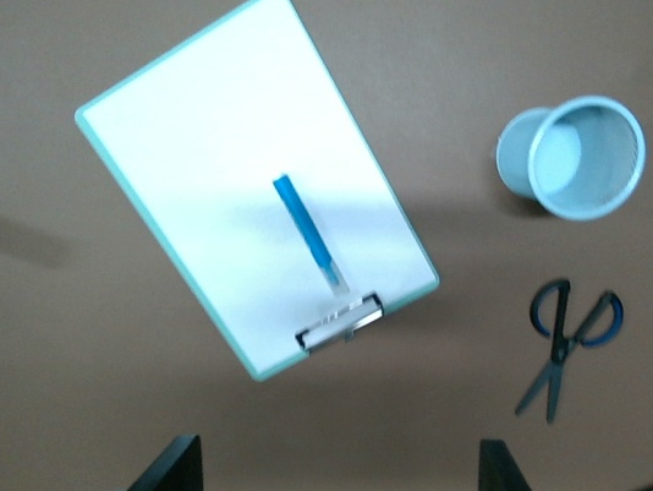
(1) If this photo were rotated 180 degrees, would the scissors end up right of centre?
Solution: no
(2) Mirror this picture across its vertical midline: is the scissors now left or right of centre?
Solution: left
